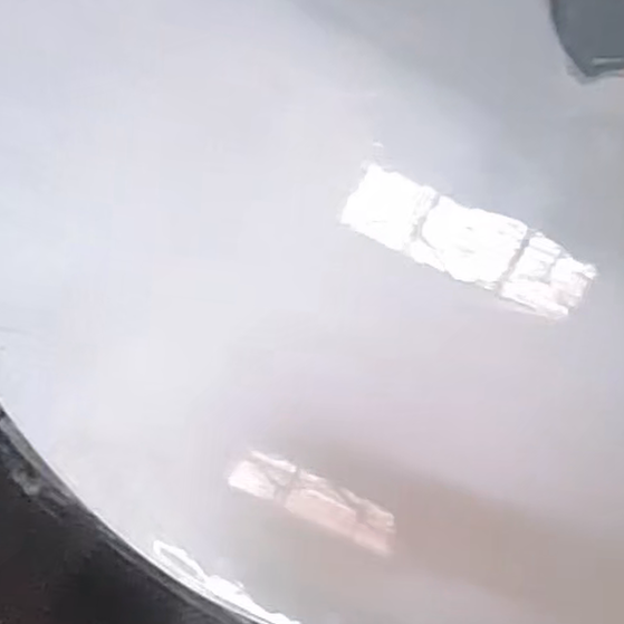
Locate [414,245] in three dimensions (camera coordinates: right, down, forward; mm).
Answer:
(107, -66, 811)

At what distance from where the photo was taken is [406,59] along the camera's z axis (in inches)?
32.13

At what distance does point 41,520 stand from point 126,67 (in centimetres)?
85.4

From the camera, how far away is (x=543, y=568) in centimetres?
75.3

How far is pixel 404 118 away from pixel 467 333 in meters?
0.23

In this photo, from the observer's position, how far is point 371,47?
82.5 centimetres

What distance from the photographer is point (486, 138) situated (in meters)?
0.79

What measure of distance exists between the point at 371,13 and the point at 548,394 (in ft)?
1.40

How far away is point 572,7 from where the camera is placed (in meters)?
0.78

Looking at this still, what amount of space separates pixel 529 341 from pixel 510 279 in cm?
6.4

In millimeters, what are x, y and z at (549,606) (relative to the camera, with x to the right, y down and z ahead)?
(237, 293, 746)

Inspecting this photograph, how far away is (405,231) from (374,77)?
6.21 inches

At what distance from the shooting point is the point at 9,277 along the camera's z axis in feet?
2.63

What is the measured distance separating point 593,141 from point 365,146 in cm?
22.3

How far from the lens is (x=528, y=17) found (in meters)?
0.79

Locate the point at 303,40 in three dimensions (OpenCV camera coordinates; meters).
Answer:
(-0.006, -0.273, 0.836)

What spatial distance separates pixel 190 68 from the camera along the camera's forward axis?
0.84m

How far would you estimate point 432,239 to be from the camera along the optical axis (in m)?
0.80
